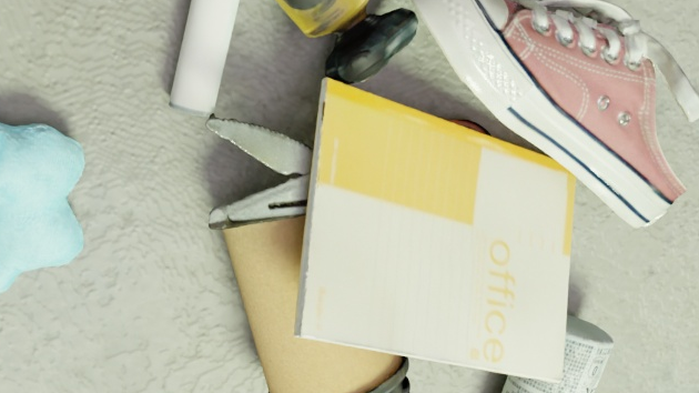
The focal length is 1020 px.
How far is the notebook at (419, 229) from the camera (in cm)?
60.3
